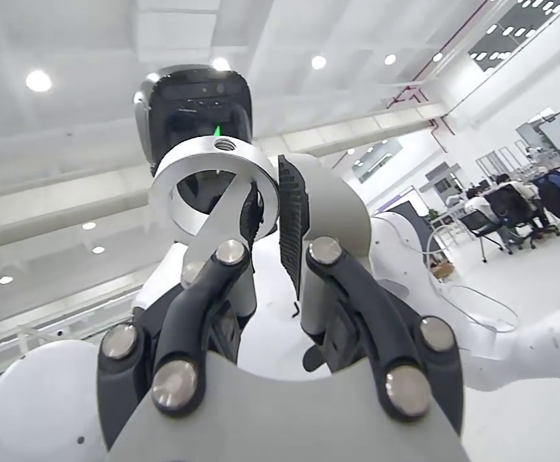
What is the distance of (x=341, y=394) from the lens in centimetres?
6.3

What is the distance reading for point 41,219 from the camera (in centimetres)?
437.0

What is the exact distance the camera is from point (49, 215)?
14.426ft

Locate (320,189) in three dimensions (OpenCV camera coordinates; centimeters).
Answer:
(1.2, -1.4, 10.5)

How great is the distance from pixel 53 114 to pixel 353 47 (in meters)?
4.62

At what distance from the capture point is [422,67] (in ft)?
21.32

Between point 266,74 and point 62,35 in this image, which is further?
point 266,74

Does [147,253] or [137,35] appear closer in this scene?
[137,35]

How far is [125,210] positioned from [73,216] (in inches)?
26.71

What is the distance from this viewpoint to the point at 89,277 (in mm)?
5889

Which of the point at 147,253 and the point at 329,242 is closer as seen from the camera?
the point at 329,242

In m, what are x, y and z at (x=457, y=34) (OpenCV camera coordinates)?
(3.845, -4.239, 5.840)

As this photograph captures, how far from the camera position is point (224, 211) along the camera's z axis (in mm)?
111

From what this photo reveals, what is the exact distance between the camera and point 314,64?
4.92 meters

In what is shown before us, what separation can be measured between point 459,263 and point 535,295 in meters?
2.28

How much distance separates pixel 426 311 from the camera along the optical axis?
537 mm

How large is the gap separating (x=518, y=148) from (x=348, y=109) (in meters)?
3.65
